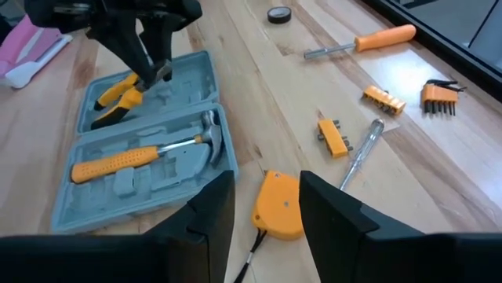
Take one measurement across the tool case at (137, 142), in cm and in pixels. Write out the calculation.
True size: about 20.2 cm
Opposite edges: (67, 162), (225, 119)
Size in the image = sqrt((225 - 67)^2 + (162 - 119)^2) = 164 px
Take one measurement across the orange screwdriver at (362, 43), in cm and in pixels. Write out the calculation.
True size: about 16.9 cm
Opposite edges: (305, 58), (416, 30)
Size in the image = sqrt((416 - 305)^2 + (58 - 30)^2) = 114 px
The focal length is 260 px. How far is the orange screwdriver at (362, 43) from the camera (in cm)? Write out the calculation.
Distance from the camera = focal length * true size / size in the image = 260 * 16.9 / 114 = 38.5 cm
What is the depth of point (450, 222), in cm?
23.1
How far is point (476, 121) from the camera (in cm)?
29.0
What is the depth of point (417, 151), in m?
0.279
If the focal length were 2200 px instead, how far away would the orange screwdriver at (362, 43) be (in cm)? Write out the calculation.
Distance from the camera = focal length * true size / size in the image = 2200 * 16.9 / 114 = 326.1 cm
